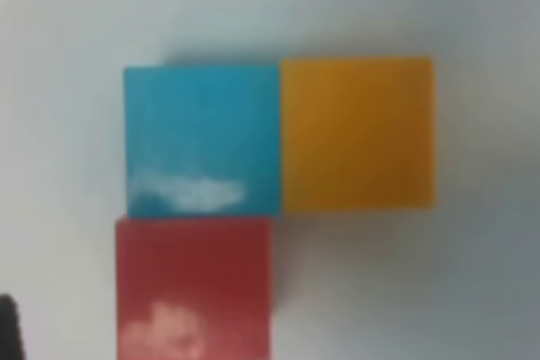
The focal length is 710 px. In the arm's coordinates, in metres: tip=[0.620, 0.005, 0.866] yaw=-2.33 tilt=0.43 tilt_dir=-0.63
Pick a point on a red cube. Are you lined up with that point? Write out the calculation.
Red cube: at (193, 292)
Going straight down, the gripper lands at: (296, 244)
Gap right in the image ≈ -0.025 m
Gap up in the image ≈ -0.007 m
Image right, in the arm's axes = (cos(yaw), sin(yaw)) = (cos(-2.33), sin(-2.33)) = (-0.688, -0.725)
Image up, in the arm's axes = (-sin(yaw), cos(yaw)) = (0.725, -0.688)
Move = gap right · image right + gap up · image up = -0.025 · (-0.688, -0.725) + (-0.007) · (0.725, -0.688) = (0.012, 0.023) m
Goal = tip + move = (0.620, 0.005) + (0.012, 0.023) = (0.632, 0.028) m
Length of the move = √(0.012² + 0.023²) = 0.026 m
Lined up (within 0.02 m)? 0.026 ≥ 0.02, so no
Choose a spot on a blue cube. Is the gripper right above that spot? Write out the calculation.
Blue cube: at (204, 141)
Going straight down, the gripper lands at: (296, 244)
Gap right in the image ≈ -0.023 m
Gap up in the image ≈ 0.030 m
Image right, in the arm's axes = (cos(yaw), sin(yaw)) = (cos(-2.33), sin(-2.33)) = (-0.688, -0.725)
Image up, in the arm's axes = (-sin(yaw), cos(yaw)) = (0.725, -0.688)
Move = gap right · image right + gap up · image up = -0.023 · (-0.688, -0.725) + 0.030 · (0.725, -0.688) = (0.038, -0.004) m
Goal = tip + move = (0.620, 0.005) + (0.038, -0.004) = (0.658, 0.001) m
Length of the move = √(0.038² + (-0.004)²) = 0.038 m
Lined up (within 0.02 m)? 0.038 ≥ 0.02, so no
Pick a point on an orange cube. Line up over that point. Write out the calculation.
Orange cube: at (359, 134)
Going straight down, the gripper lands at: (296, 244)
Gap right in the image ≈ 0.016 m
Gap up in the image ≈ 0.032 m
Image right, in the arm's axes = (cos(yaw), sin(yaw)) = (cos(-2.33), sin(-2.33)) = (-0.688, -0.725)
Image up, in the arm's axes = (-sin(yaw), cos(yaw)) = (0.725, -0.688)
Move = gap right · image right + gap up · image up = 0.016 · (-0.688, -0.725) + 0.032 · (0.725, -0.688) = (0.012, -0.034) m
Goal = tip + move = (0.620, 0.005) + (0.012, -0.034) = (0.632, -0.029) m
Length of the move = √(0.012² + (-0.034)²) = 0.036 m
Already lined up (within 0.02 m)? 0.036 ≥ 0.02, so no
